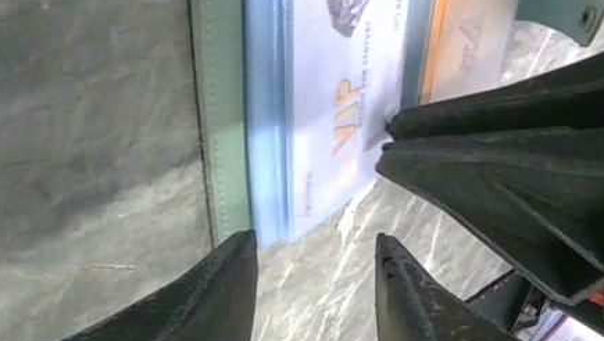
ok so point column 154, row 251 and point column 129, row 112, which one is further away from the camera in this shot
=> point column 154, row 251
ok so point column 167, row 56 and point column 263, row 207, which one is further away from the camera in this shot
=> point column 263, row 207
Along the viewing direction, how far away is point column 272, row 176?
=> 0.191 m
